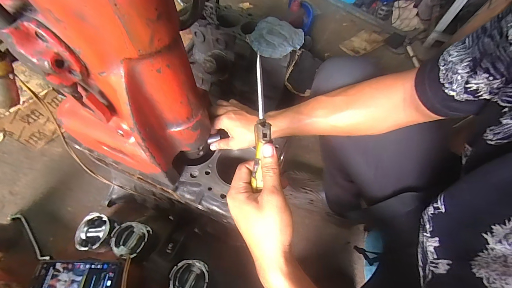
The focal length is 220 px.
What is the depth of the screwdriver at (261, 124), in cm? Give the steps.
Edges: (260, 56), (254, 191)
Real size parallel to the image plane ≈ 16.3 cm
Size in the image = √((260 − 254)² + (191 − 56)²) = 135 px
Distance from the camera = focal length × real size / size in the image = 220 × 16.3 / 135 = 26.6 cm
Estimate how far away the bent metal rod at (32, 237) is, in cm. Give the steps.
Edges: (14, 214), (47, 260)
Real size parallel to the image plane ≈ 16.9 cm
Size in the image = √((47 − 14)² + (260 − 214)²) = 57 px
Distance from the camera = focal length × real size / size in the image = 220 × 16.9 / 57 = 65.2 cm
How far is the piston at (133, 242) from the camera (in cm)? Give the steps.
Edges: (112, 233), (152, 233)
Real size parallel to the image plane ≈ 11.2 cm
Size in the image = 152 − 112 = 40 px
Distance from the camera = focal length × real size / size in the image = 220 × 11.2 / 40 = 61.6 cm
